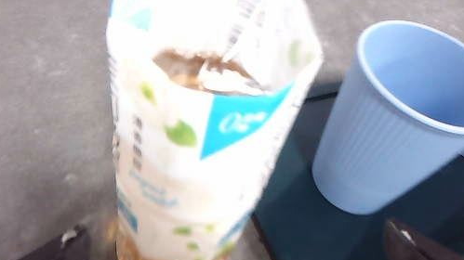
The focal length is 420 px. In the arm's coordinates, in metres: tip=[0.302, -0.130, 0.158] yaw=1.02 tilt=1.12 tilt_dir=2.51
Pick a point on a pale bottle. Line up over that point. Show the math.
Pale bottle: pixel (204, 143)
Spot straight below the gripper: below the image
Gap right in the image ≈ -0.014 m
Gap up in the image ≈ 0.017 m
Image right, in the arm's axes = (cos(yaw), sin(yaw)) = (cos(1.02), sin(1.02)) = (0.523, 0.852)
Image up, in the arm's axes = (-sin(yaw), cos(yaw)) = (-0.852, 0.523)
Move = gap right × image right + gap up × image up = -0.014 × (0.523, 0.852) + 0.017 × (-0.852, 0.523) = (-0.022, -0.003) m
New position = tip + move = (0.302, -0.130) + (-0.022, -0.003) = (0.280, -0.133) m
Distance to move = √((-0.022)² + (-0.003)²) = 0.022 m
Lined up already (within 0.02 m)? 0.022 ≥ 0.02, so no
